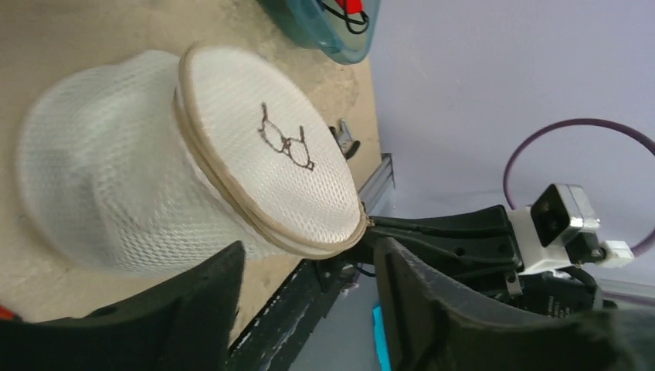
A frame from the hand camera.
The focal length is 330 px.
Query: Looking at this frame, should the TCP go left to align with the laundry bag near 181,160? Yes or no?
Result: yes
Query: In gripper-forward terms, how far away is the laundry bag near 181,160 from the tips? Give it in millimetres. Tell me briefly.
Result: Something like 36mm.
